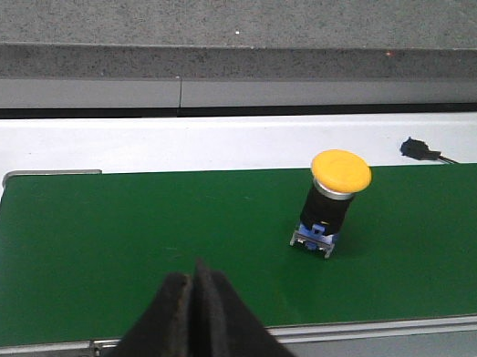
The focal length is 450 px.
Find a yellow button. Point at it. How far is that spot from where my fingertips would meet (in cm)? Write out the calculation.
Where the fingertips would meet: pixel (190, 327), depth ≈ 11.6 cm
Yellow button: pixel (340, 170), depth ≈ 29.1 cm
Ahead = object depth - fingertip depth = 29.1 - 11.6 = 17.5 cm
Right of the fingertips ≈ 9.6 cm
Down from the fingertips ≈ -5.2 cm
Straight-line distance = √(ahead² + right² + down²) = √(17.5² + 9.6² + (-5.2)²) = 20.6 cm
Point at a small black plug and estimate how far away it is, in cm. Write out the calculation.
Pixel: (415, 149)
Edge pixels: (402, 144), (439, 157)
Size in the image = √((439 - 402)² + (157 - 144)²) = 39 px
Physical size ≈ 4.4 cm
Depth = focal length · physical size / size in the image = 450 · 4.4 / 39 = 50.8 cm
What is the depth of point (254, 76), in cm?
52.2
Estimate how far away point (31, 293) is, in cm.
30.0
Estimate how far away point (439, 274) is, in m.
0.333
